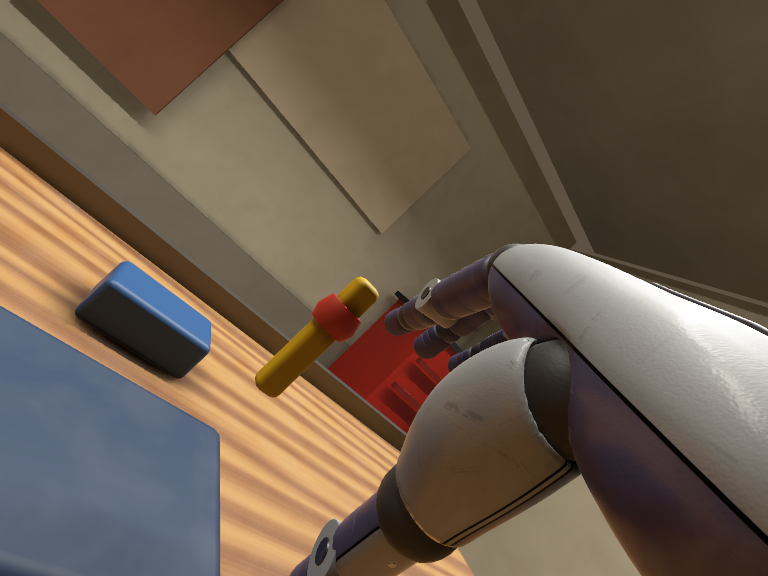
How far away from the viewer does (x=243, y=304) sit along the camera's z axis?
27.31 inches

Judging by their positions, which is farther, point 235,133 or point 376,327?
point 376,327

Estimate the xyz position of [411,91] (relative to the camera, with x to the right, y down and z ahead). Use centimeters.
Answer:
(23.8, -170.1, 333.9)

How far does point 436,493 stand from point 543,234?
4.84m

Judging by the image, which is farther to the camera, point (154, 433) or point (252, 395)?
point (252, 395)

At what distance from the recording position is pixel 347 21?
2982mm

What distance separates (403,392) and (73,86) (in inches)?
125.18

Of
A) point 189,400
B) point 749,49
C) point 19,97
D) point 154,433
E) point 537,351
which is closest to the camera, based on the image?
point 537,351

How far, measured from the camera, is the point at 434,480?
0.09m

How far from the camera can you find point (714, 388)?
0.169 ft

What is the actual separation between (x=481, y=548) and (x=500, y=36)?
3897mm

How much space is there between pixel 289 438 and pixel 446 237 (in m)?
3.66

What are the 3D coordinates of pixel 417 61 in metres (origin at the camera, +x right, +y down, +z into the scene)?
(0.284, -1.923, 3.276)

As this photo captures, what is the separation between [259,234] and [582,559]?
3396mm

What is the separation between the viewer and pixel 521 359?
0.08m

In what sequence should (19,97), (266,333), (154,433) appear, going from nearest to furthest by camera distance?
(154,433) → (266,333) → (19,97)

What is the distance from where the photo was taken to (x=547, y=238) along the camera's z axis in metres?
4.55

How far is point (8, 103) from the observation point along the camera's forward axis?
244.1 cm

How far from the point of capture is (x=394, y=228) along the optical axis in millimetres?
3766

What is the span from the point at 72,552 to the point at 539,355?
0.17 metres

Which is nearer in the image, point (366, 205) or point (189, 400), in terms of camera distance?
point (189, 400)

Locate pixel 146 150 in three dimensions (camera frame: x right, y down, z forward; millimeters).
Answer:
(-1737, -1006, 2821)

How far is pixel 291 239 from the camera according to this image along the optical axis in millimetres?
3426
